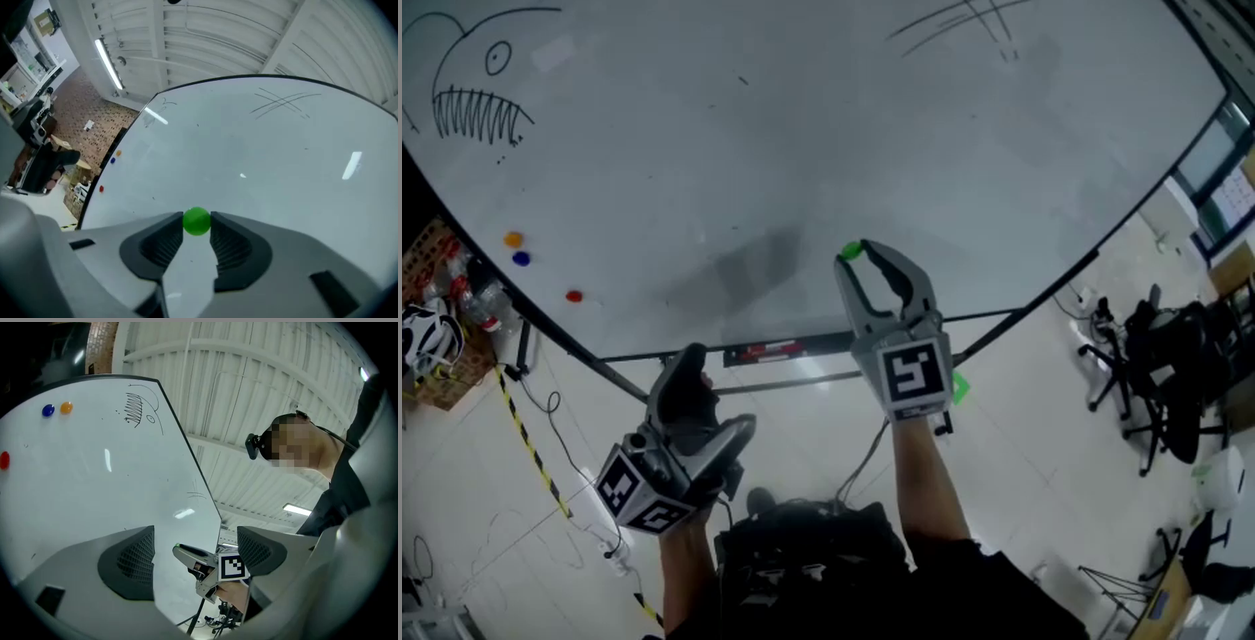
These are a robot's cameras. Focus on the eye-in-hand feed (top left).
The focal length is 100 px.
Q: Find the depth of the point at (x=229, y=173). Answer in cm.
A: 17.8
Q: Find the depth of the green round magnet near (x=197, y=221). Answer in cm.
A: 10.4
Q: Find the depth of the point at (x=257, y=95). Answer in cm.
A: 23.6
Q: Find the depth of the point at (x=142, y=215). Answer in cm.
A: 20.5
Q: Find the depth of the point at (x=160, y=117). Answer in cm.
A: 37.2
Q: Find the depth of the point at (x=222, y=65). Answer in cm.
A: 112.7
